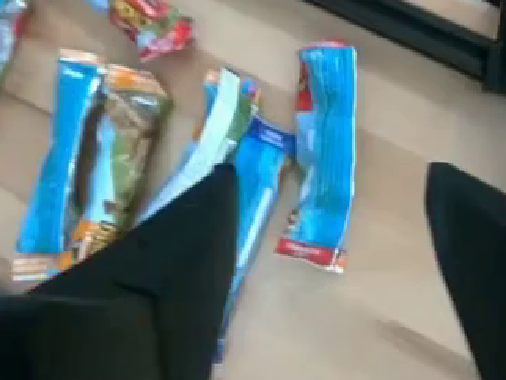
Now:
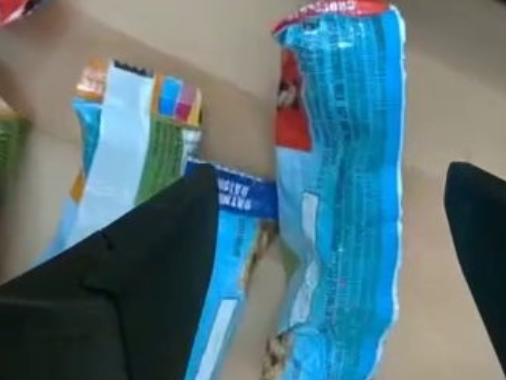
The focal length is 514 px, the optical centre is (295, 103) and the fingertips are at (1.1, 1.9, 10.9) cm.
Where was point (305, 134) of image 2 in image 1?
[309, 101]
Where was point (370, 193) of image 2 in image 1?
[339, 127]
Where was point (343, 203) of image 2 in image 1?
[326, 134]
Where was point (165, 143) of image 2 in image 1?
[243, 109]
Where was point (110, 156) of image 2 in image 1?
[217, 114]
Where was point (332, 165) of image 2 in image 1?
[322, 113]
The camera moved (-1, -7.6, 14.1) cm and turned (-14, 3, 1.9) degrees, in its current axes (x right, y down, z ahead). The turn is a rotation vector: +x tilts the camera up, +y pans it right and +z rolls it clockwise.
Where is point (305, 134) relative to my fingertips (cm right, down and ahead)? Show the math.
In image 1: (309, 101)
Lens distortion: small
With the camera's turn undone = (309, 101) rotated by (14, -3, -1.9) degrees = (280, -27)
Shift in y = -27 - 134 = -161 px
Pixels from centre = -27 - 103 = -130 px
Depth = (focal length * move down - pixels from centre * move ahead) / shift = (514 * (-7.6) - (-130) * 14.1) / (-161) = (-3906.4 - (-1833)) / (-161) = -2073.4 / (-161) = 12.9 cm
Right of the camera = (x - centre x) * depth / focal length = (305 - 295) * 12.9 / 514 = 0.3 cm
Down from the camera = (y - centre y) * depth / focal length = (134 - 103) * 12.9 / 514 = 0.8 cm
From the fingertips = (right, down, depth) - fingertips = (0.3, 0.8, 12.9) - (1.1, 1.9, 10.9) = (-0.8, -1.1, 2.0) cm
Is that point where the fingertips would close? no
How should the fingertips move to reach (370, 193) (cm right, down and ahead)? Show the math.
In image 1: (339, 127)
Lens distortion: small
With the camera's turn undone = (339, 127) rotated by (14, -3, -1.9) degrees = (311, -1)
Shift in y = -1 - 193 = -194 px
Pixels from centre = -1 - 103 = -104 px
Depth = (focal length * move down - pixels from centre * move ahead) / shift = (514 * (-7.6) - (-104) * 14.1) / (-194) = (-3906.4 - (-1466.4)) / (-194) = -2440 / (-194) = 12.6 cm
Right of the camera = (x - centre x) * depth / focal length = (370 - 295) * 12.6 / 514 = 1.8 cm
Down from the camera = (y - centre y) * depth / focal length = (193 - 103) * 12.6 / 514 = 2.2 cm
From the fingertips = (right, down, depth) - fingertips = (1.8, 2.2, 12.6) - (1.1, 1.9, 10.9) = (0.7, 0.3, 1.7) cm
Is that point where the fingertips would close? maybe
